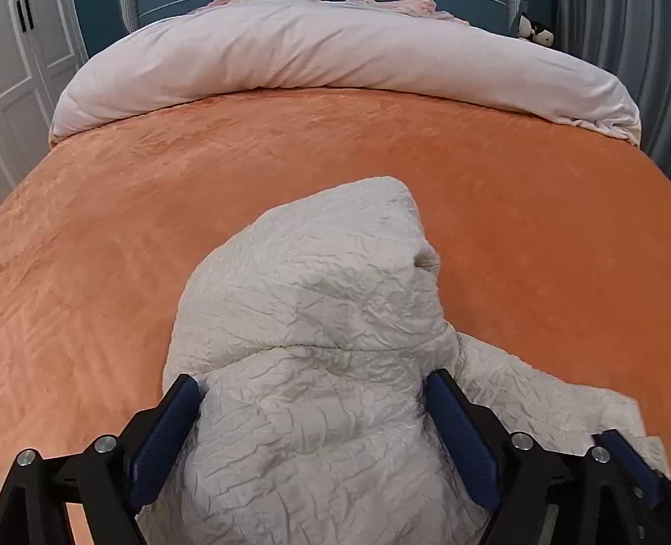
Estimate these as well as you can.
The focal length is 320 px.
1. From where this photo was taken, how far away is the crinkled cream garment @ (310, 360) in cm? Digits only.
11.0
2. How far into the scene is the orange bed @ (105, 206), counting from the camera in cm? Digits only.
32.7
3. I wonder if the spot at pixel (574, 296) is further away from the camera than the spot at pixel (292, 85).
no
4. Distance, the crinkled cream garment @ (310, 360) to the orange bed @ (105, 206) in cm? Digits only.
38.2
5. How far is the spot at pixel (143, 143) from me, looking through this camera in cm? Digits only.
45.6
